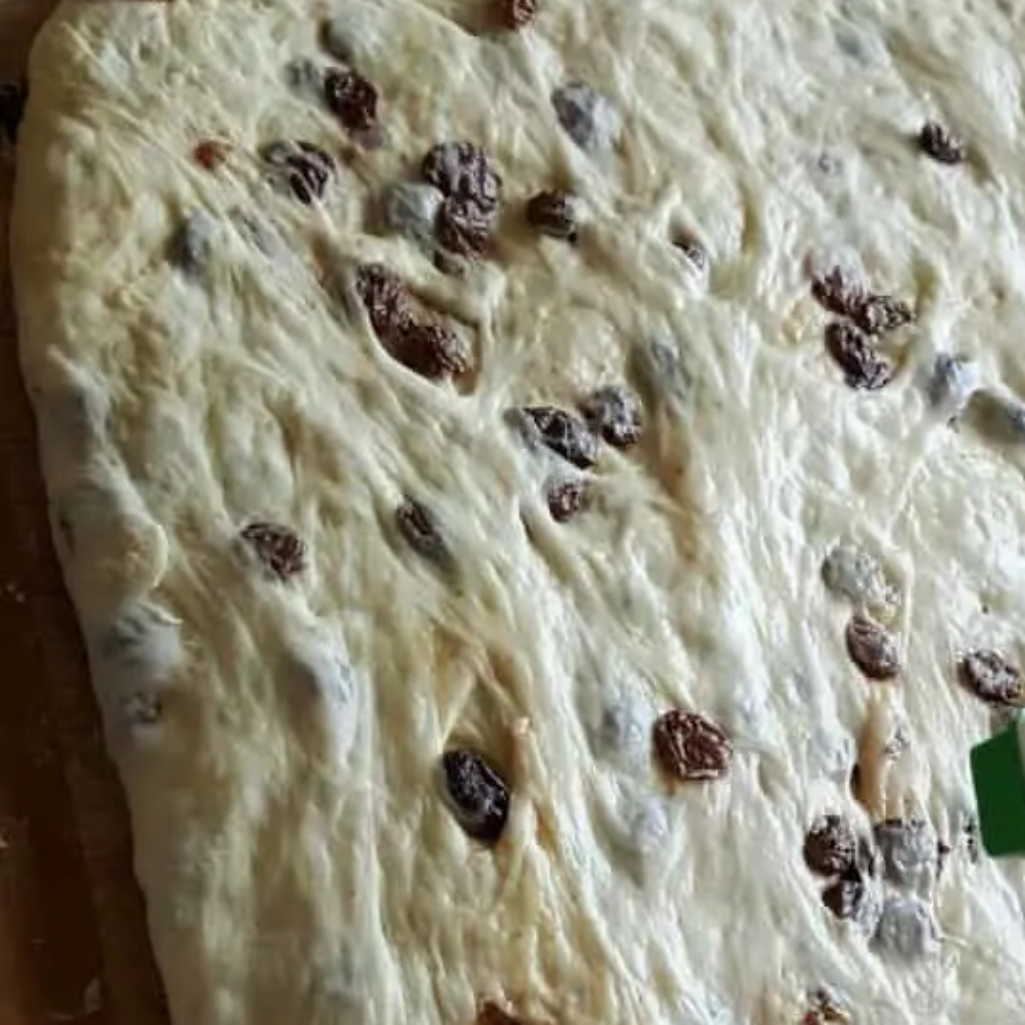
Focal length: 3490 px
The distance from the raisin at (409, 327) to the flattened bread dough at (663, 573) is 51 mm.
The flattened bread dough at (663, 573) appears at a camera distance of 513 mm.
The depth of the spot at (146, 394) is 483 mm.
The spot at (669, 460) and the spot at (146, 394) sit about 81 mm from each other.
